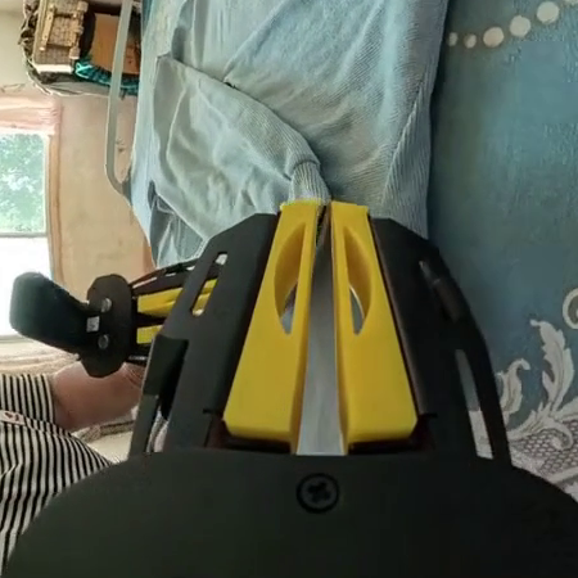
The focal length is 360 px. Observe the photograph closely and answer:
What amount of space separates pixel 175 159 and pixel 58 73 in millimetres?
2813

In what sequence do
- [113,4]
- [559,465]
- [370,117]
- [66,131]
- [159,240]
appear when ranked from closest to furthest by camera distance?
[559,465], [370,117], [159,240], [113,4], [66,131]

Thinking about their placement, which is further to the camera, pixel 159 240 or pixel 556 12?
pixel 159 240

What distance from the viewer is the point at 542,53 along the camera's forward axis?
133 mm

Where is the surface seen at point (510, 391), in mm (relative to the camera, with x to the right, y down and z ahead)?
(131, 67, 191)

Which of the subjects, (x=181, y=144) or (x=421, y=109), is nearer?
(x=421, y=109)

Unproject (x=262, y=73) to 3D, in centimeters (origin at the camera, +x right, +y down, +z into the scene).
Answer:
(-3.5, -24.7, 37.1)

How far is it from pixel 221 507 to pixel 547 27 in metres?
0.236

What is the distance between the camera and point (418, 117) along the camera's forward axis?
19.9 centimetres

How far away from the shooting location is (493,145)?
17.5 centimetres

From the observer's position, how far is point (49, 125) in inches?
118.14

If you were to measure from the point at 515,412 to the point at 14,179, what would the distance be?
15.019 feet

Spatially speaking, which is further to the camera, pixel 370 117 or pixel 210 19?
pixel 210 19

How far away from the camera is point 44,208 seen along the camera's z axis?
11.775 feet

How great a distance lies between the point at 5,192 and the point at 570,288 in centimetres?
467.8

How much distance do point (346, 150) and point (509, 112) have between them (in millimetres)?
139

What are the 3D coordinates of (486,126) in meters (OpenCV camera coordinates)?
(0.116, -0.092, 0.176)

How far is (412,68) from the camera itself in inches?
7.50

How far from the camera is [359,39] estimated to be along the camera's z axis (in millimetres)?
233

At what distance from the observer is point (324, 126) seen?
0.287m

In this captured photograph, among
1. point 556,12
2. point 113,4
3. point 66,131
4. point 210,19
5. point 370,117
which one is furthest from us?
point 66,131

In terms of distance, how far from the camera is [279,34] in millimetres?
330

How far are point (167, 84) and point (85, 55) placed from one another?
2468 mm
